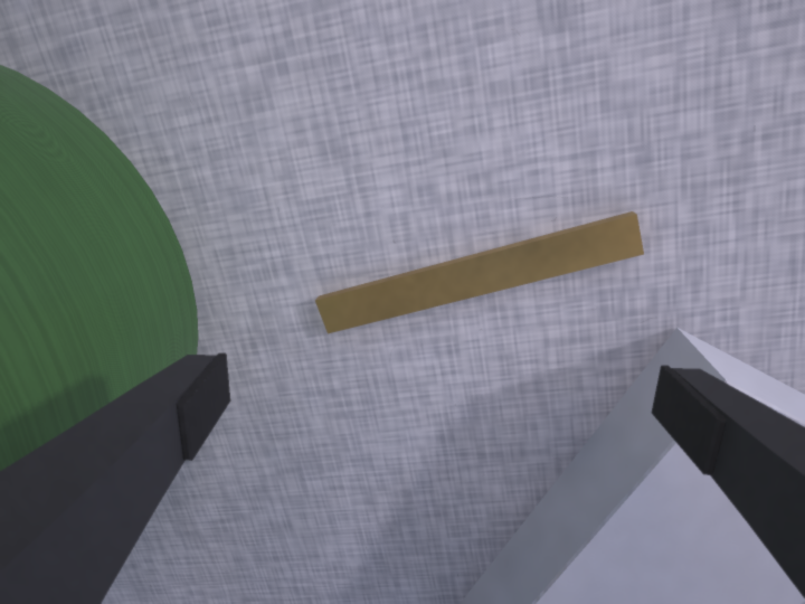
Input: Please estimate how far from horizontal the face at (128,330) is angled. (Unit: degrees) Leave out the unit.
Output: 84
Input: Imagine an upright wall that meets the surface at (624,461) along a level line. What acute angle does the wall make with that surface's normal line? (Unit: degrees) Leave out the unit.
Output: 90
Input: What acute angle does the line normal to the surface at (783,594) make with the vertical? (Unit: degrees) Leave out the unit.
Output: 0
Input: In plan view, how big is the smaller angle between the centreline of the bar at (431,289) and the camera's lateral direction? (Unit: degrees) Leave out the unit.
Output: 18
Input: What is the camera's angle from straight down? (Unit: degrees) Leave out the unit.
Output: 22
